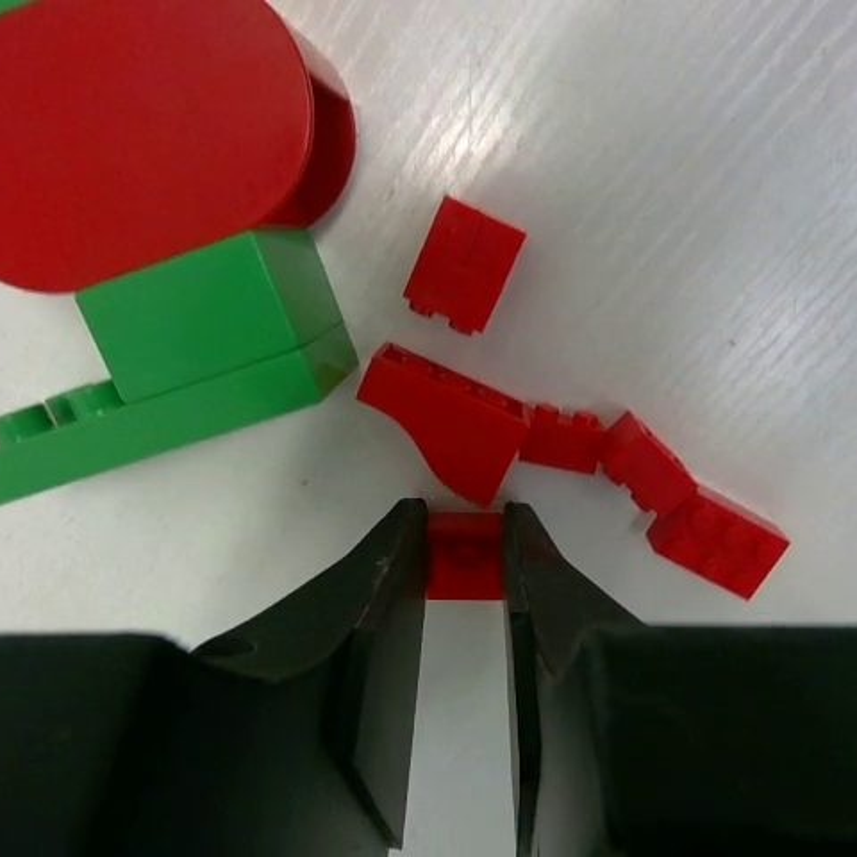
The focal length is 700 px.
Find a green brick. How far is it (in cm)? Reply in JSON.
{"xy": [245, 299], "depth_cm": 10.8}
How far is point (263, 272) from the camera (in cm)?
10.7
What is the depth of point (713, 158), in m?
0.13
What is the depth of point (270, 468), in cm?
14.8
